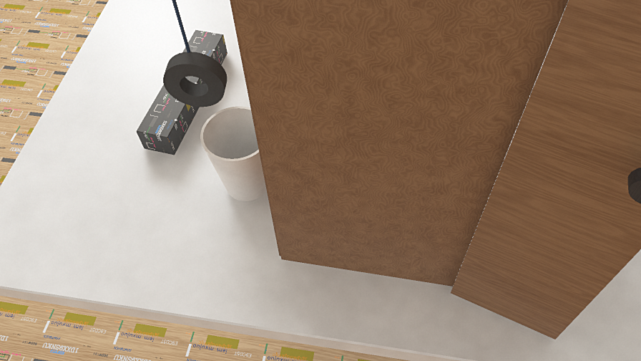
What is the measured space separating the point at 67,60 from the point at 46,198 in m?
1.383

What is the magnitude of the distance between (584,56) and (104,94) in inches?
26.21

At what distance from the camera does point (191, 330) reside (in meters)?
1.368

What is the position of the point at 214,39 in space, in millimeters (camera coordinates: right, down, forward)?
(-151, -200, 803)

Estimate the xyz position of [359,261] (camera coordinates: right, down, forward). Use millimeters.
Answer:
(42, 88, 614)

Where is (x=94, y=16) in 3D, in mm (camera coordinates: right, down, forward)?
(-817, -593, 2038)

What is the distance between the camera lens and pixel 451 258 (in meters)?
0.571

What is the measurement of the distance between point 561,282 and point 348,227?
19.9 cm

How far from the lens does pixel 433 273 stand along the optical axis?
60.4cm

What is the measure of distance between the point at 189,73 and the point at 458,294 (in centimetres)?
37.7

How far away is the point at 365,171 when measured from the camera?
47.4 centimetres

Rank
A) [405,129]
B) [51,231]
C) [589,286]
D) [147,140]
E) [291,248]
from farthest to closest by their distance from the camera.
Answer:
[147,140]
[51,231]
[291,248]
[589,286]
[405,129]

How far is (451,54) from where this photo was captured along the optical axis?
0.354m

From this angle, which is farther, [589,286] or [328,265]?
[328,265]

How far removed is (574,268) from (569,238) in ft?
0.142

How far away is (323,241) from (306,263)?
0.062 m

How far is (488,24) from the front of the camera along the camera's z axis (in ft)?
1.084

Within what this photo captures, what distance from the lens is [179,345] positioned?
53.07 inches

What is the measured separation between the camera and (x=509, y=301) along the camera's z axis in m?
0.568

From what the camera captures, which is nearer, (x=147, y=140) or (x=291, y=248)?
(x=291, y=248)

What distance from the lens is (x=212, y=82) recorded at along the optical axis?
0.625m

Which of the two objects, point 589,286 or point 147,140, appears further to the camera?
point 147,140

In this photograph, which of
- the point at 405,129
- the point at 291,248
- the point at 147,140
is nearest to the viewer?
the point at 405,129
